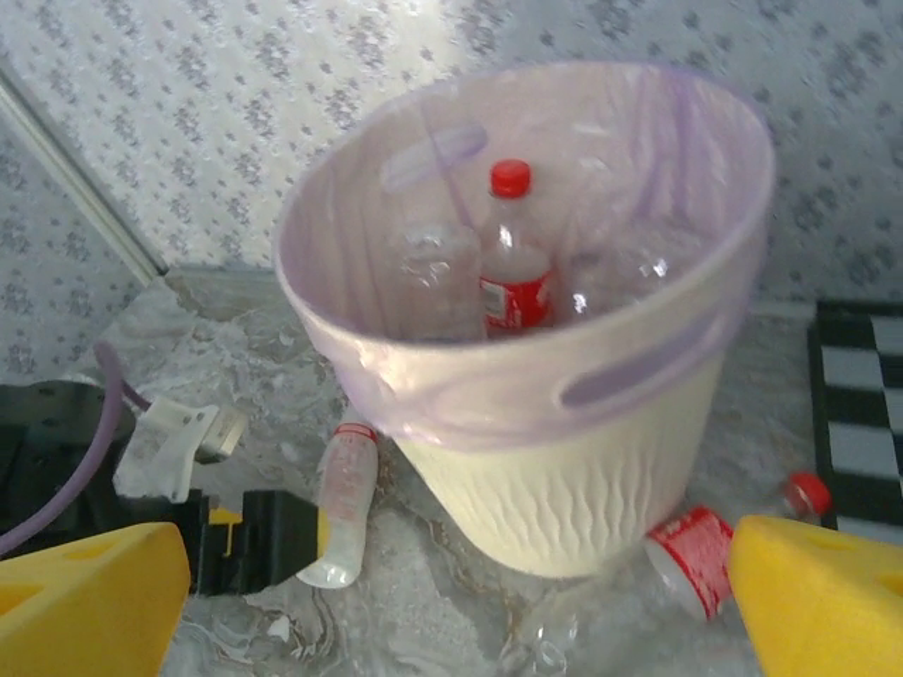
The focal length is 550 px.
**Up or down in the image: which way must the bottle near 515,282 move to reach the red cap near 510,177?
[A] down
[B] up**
B

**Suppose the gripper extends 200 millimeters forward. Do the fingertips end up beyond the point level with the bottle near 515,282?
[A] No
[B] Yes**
A

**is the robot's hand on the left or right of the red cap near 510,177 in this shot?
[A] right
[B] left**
B

